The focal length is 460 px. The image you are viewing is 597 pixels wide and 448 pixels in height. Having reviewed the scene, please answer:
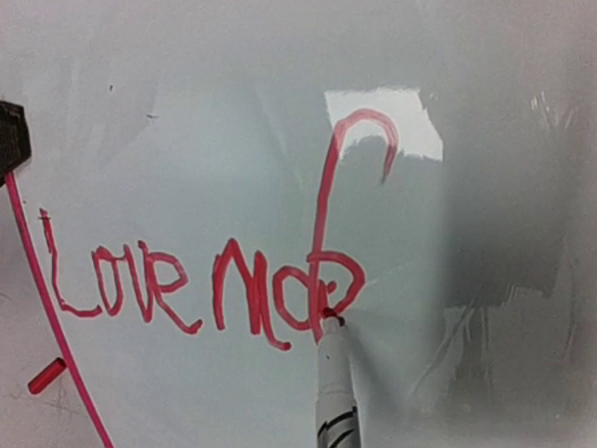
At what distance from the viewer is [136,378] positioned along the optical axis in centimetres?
17.9

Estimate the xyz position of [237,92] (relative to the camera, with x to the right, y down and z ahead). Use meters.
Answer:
(-0.017, -0.036, 0.121)

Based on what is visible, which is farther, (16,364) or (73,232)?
(16,364)

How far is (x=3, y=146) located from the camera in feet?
0.501

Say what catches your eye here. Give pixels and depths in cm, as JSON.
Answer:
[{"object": "white marker", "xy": [333, 406], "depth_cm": 10.1}, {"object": "cap", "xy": [45, 375], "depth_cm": 34.0}]

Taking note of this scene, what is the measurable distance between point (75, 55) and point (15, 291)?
39.5 cm

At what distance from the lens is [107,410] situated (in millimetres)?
198

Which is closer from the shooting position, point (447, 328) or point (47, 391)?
point (447, 328)

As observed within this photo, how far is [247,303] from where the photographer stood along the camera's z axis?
0.144 meters

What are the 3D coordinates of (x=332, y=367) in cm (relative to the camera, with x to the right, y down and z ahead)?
(0.9, 3.7, 11.6)

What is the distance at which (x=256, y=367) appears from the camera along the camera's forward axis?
0.499 ft

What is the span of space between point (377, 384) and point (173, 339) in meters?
0.076

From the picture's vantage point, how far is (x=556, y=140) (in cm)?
9.5

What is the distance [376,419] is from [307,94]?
4.13 inches

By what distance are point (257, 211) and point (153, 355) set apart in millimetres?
81

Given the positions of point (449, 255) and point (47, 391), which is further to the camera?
point (47, 391)

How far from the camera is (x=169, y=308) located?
0.516ft

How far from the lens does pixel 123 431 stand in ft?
0.658
